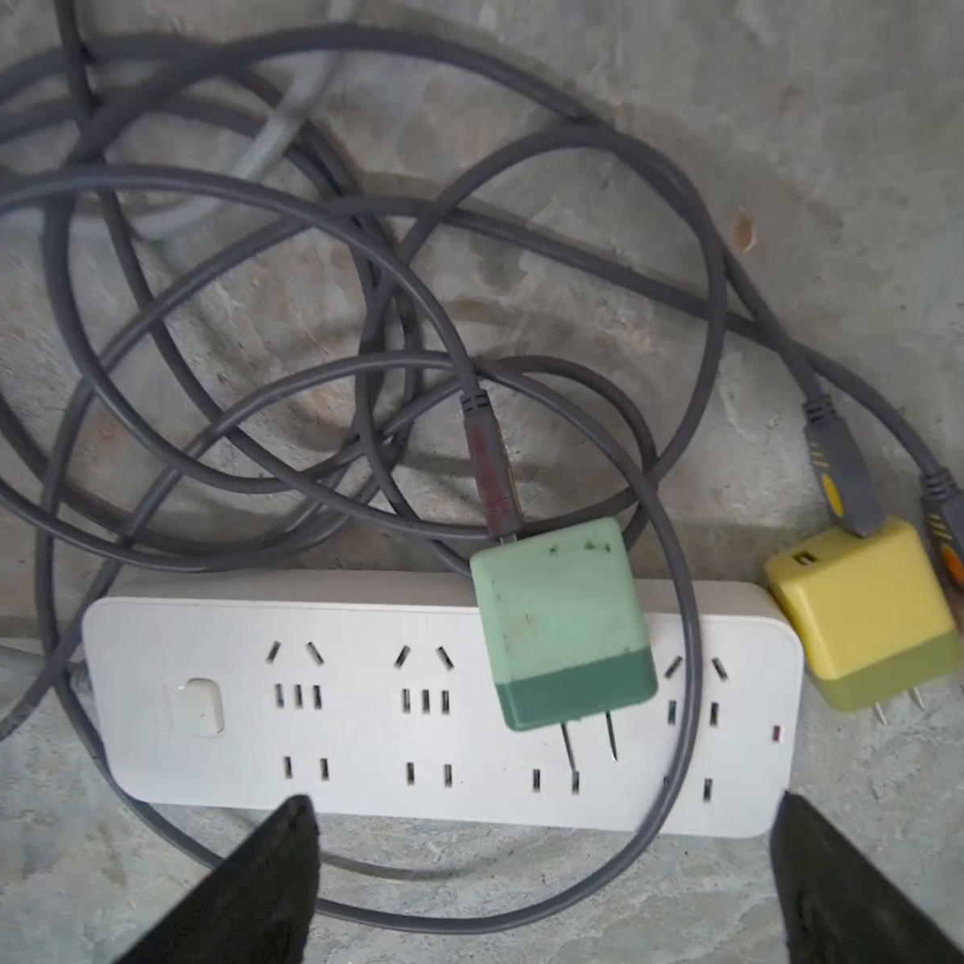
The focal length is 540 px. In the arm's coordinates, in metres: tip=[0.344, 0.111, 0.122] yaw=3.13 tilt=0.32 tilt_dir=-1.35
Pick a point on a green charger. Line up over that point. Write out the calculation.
Green charger: pixel (568, 640)
Going straight down, the gripper lands at: (552, 689)
Error right in the picture ≈ 0.004 m
Error up in the picture ≈ 0.012 m
Picture right, in the arm's axes = (cos(yaw), sin(yaw)) = (cos(3.13), sin(3.13)) = (-1.000, 0.012)
Picture up, in the arm's axes = (-sin(yaw), cos(yaw)) = (-0.012, -1.000)
Move = error right * picture right + error up * picture up = 0.004 * (-1.000, 0.012) + 0.012 * (-0.012, -1.000) = (-0.004, -0.012) m
Goal = tip + move = (0.344, 0.111) + (-0.004, -0.012) = (0.340, 0.099) m
Length of the move = sqrt((-0.004)^2 + (-0.012)^2) = 0.013 m
Lined up before moving (within 0.02 m)? 0.013 < 0.02, so yes
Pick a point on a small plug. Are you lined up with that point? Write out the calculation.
Small plug: pixel (841, 467)
Going straight down, the gripper lands at: (552, 689)
Error right in the picture ≈ 0.083 m
Error up in the picture ≈ 0.053 m
Picture right, in the arm's axes = (cos(yaw), sin(yaw)) = (cos(3.13), sin(3.13)) = (-1.000, 0.012)
Picture up, in the arm's axes = (-sin(yaw), cos(yaw)) = (-0.012, -1.000)
Move = error right * picture right + error up * picture up = 0.083 * (-1.000, 0.012) + 0.053 * (-0.012, -1.000) = (-0.084, -0.052) m
Goal = tip + move = (0.344, 0.111) + (-0.084, -0.052) = (0.260, 0.059) m
Length of the move = sqrt((-0.084)^2 + (-0.052)^2) = 0.099 m
Lined up (within 0.02 m)? 0.099 >= 0.02, so no
